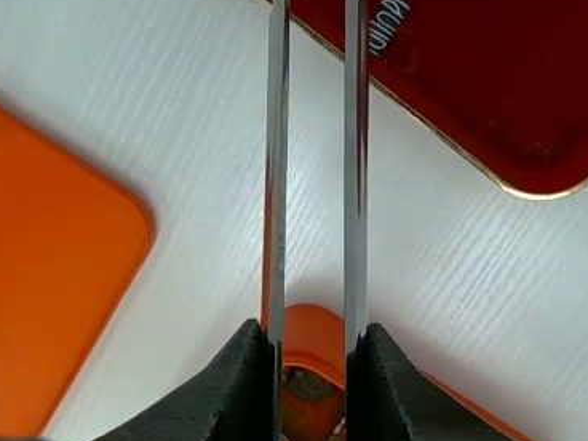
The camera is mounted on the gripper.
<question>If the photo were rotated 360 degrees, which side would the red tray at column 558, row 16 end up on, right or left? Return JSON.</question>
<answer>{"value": "right"}</answer>
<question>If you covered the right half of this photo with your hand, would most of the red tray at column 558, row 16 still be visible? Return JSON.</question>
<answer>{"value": "no"}</answer>
